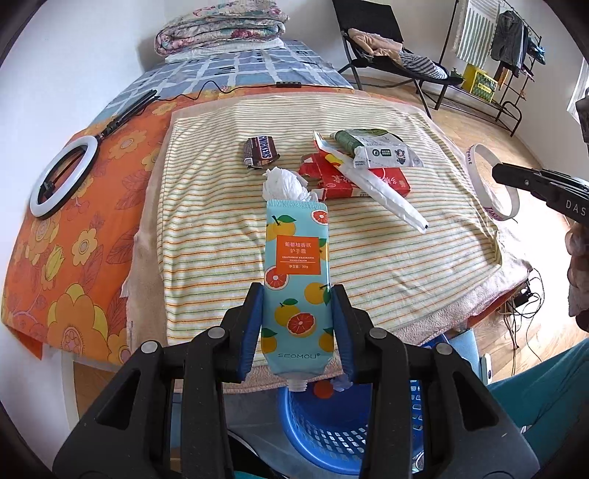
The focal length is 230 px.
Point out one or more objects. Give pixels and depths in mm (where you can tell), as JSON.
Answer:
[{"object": "blue basket", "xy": [331, 435]}, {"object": "crumpled tissue", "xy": [285, 184], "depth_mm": 254}, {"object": "blue hand cream tube", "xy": [297, 273], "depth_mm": 117}, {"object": "ring light", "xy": [63, 175]}, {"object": "green-white packet", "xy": [376, 151], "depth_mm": 253}, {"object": "red box", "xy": [353, 182], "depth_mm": 277}]

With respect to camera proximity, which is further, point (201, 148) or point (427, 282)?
point (201, 148)

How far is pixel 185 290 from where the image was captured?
208 millimetres

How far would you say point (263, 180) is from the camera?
0.296m

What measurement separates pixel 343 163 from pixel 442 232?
0.565 ft

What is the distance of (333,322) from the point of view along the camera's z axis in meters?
0.105

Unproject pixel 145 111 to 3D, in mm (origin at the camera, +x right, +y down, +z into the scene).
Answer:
(-407, -329, 452)

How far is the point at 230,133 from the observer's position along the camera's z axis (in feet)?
1.138

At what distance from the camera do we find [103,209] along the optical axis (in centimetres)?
27.3

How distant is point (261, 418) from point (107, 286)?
1.312 feet

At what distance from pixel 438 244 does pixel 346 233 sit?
0.448 feet

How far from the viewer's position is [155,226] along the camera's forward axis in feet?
0.814

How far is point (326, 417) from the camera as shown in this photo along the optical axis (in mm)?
363

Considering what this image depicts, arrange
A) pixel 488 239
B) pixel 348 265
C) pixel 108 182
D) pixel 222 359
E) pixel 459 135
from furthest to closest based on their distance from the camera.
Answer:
pixel 459 135
pixel 108 182
pixel 488 239
pixel 348 265
pixel 222 359

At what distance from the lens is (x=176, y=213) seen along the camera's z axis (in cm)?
25.4

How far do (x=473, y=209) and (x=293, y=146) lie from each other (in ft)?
1.100

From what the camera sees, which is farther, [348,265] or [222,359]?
[348,265]

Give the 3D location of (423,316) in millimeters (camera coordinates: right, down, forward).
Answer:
(143, 93, 211)
